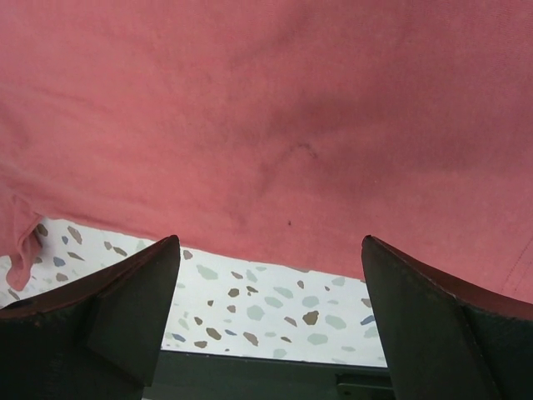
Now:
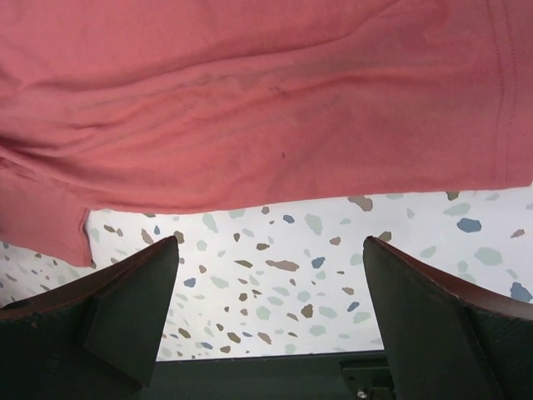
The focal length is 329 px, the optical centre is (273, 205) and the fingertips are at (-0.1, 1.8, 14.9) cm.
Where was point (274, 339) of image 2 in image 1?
[262, 341]
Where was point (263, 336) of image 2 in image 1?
[249, 336]
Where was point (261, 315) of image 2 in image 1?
[253, 315]
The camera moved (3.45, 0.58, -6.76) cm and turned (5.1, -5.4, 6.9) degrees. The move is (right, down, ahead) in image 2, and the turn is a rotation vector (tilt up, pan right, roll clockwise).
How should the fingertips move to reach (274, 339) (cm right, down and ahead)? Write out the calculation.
Same point in image 1: (262, 341)
Lens distortion: small
With the camera's turn undone = (262, 341) rotated by (-5.1, 5.4, -6.9) degrees = (312, 376)
Shift in x = 312 - 274 = 38 px
Pixels from centre = 312 - 273 = 39 px
Depth = (focal length × move right - pixels from centre × move ahead) / shift = (329 × 3.45 - 39 × (-6.76)) / 38 = (1135.05 - (-263.64)) / 38 = 1398.69 / 38 = 36.8 cm
Right of the camera = (x - centre x) × depth / focal length = (274 - 273) × 36.8 / 329 = 0.1 cm
Down from the camera = (y - centre y) × depth / focal length = (339 - 205) × 36.8 / 329 = 15.0 cm
From the fingertips = (right, down, depth) - fingertips = (0.1, 15.0, 36.8) - (-0.1, 1.8, 14.9) = (0.2, 13.2, 21.9) cm
Would closing now pinch that exact spot? no
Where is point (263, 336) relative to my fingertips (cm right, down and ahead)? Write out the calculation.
Same point in image 1: (249, 336)
Lens distortion: small
With the camera's turn undone = (249, 336) rotated by (-5.1, 5.4, -6.9) degrees = (298, 371)
Shift in x = 298 - 263 = 35 px
Pixels from centre = 298 - 273 = 25 px
Depth = (focal length × move right - pixels from centre × move ahead) / shift = (329 × 3.45 - 25 × (-6.76)) / 35 = (1135.05 - (-169)) / 35 = 1304.05 / 35 = 37.3 cm
Right of the camera = (x - centre x) × depth / focal length = (263 - 273) × 37.3 / 329 = -1.1 cm
Down from the camera = (y - centre y) × depth / focal length = (336 - 205) × 37.3 / 329 = 14.9 cm
From the fingertips = (right, down, depth) - fingertips = (-1.1, 14.9, 37.3) - (-0.1, 1.8, 14.9) = (-1.0, 13.1, 22.4) cm
Would closing now pinch that exact spot? no
